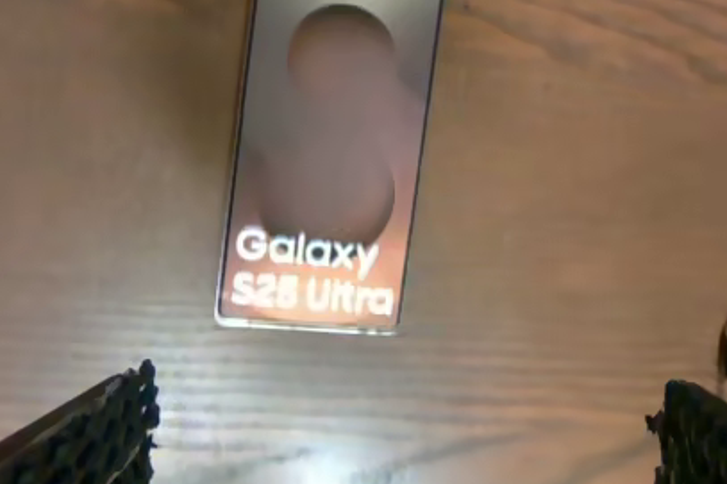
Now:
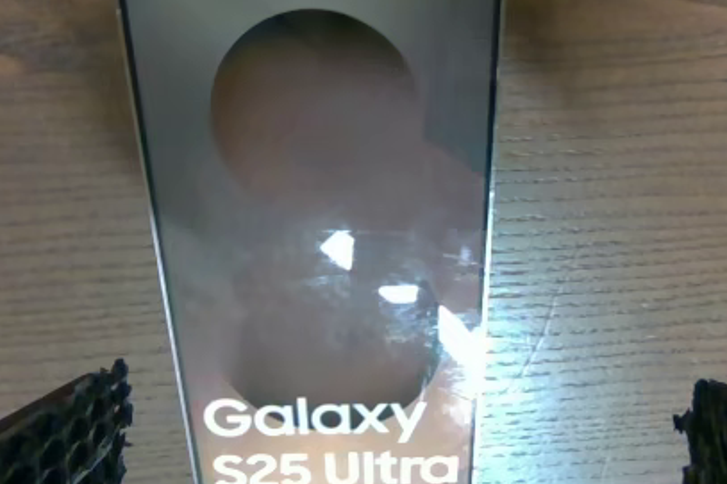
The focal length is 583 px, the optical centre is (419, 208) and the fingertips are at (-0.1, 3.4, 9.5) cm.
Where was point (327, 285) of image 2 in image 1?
[333, 159]
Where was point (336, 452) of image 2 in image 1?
[317, 281]
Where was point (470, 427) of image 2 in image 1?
[402, 270]
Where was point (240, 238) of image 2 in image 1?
[291, 120]
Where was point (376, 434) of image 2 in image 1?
[344, 269]
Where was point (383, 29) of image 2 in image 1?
[385, 22]
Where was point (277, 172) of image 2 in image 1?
[319, 86]
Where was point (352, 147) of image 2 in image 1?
[360, 80]
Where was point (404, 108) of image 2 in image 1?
[387, 65]
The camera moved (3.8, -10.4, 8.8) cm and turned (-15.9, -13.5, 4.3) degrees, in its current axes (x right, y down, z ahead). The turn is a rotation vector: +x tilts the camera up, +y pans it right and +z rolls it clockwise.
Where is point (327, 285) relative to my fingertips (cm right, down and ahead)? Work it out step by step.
Same point in image 1: (333, 159)
Lens distortion: small
With the camera's turn undone = (333, 159) rotated by (15.9, 13.5, -4.3) degrees = (461, -10)
Shift in y = -10 − 285 = -295 px
Pixels from centre = -10 − 208 = -218 px
Depth = (focal length × move down − pixels from centre × move ahead) ÷ shift = (583 × (-10.4) − (-218) × 8.8) ÷ (-295) = (-6063.2 − (-1918.4)) ÷ (-295) = -4144.8 ÷ (-295) = 14.1 cm
Right of the camera = (x − centre x) × depth ÷ focal length = (327 − 419) × 14.1 ÷ 583 = -2.2 cm
Down from the camera = (y − centre y) × depth ÷ focal length = (285 − 208) × 14.1 ÷ 583 = 1.9 cm
From the fingertips = (right, down, depth) − fingertips = (-2.2, 1.9, 14.1) − (-0.1, 3.4, 9.5) = (-2.1, -1.5, 4.6) cm
Between the fingers? no
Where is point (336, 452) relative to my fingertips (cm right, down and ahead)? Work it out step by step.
Same point in image 1: (317, 281)
Lens distortion: small
With the camera's turn undone = (317, 281) rotated by (15.9, 13.5, -4.3) degrees = (456, 120)
Shift in y = 120 − 452 = -332 px
Pixels from centre = 120 − 208 = -88 px
Depth = (focal length × move down − pixels from centre × move ahead) ÷ shift = (583 × (-10.4) − (-88) × 8.8) ÷ (-332) = (-6063.2 − (-774.4)) ÷ (-332) = -5288.8 ÷ (-332) = 15.9 cm
Right of the camera = (x − centre x) × depth ÷ focal length = (336 − 419) × 15.9 ÷ 583 = -2.3 cm
Down from the camera = (y − centre y) × depth ÷ focal length = (452 − 208) × 15.9 ÷ 583 = 6.7 cm
From the fingertips = (right, down, depth) − fingertips = (-2.3, 6.7, 15.9) − (-0.1, 3.4, 9.5) = (-2.2, 3.3, 6.4) cm
Between the fingers? no
